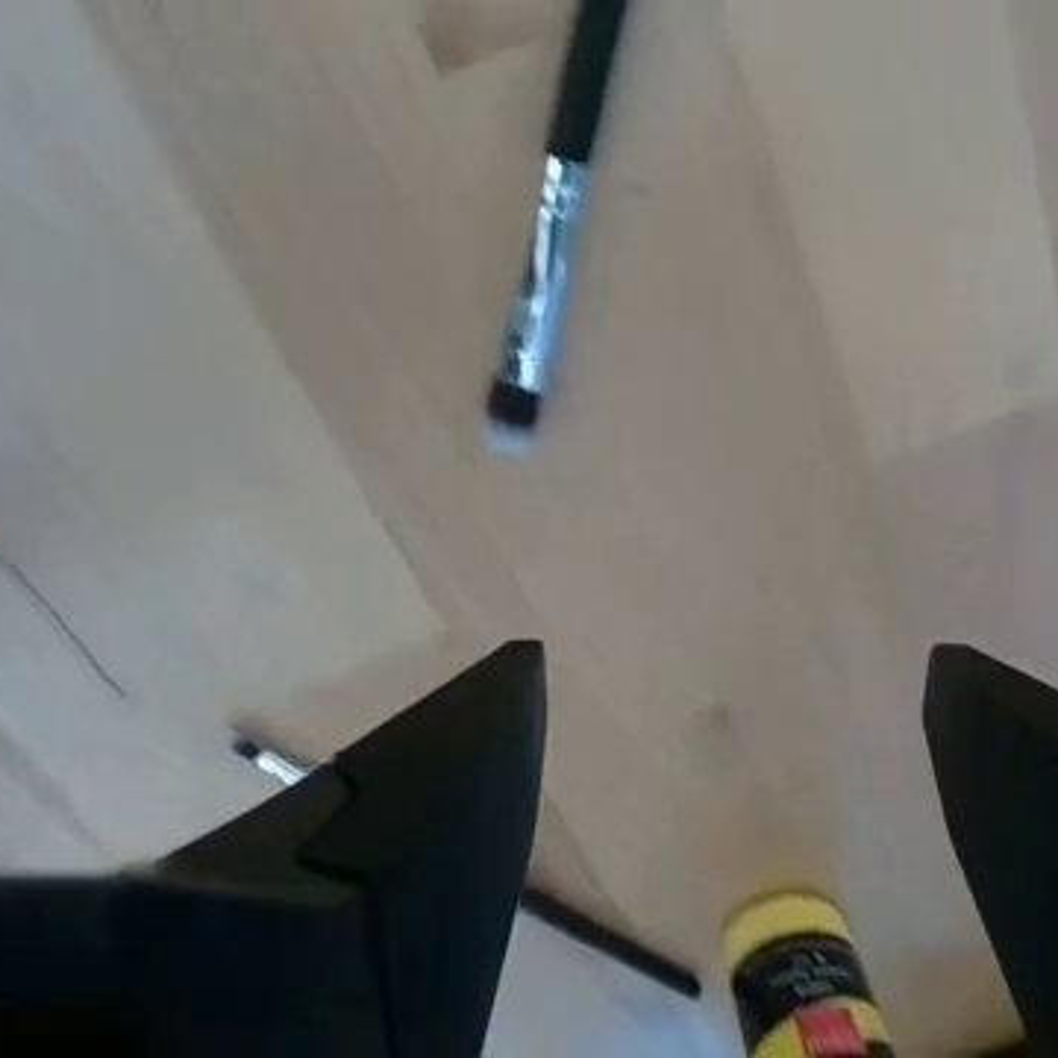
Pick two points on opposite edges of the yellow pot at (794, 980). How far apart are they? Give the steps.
Physical size ≈ 3.2 cm
Opposite edges: (736, 999), (861, 968)
Apparent size = √((861 − 736)² + (999 − 968)²) = 129 px
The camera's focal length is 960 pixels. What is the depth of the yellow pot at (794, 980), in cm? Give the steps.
Distance from the camera = focal length × physical size ÷ apparent size = 960 × 3.2 ÷ 129 = 23.8 cm
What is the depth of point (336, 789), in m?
0.070
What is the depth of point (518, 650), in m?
0.102
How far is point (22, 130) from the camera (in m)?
0.152
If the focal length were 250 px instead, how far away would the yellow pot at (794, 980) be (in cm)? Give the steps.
Distance from the camera = focal length × physical size ÷ apparent size = 250 × 3.2 ÷ 129 = 6.2 cm
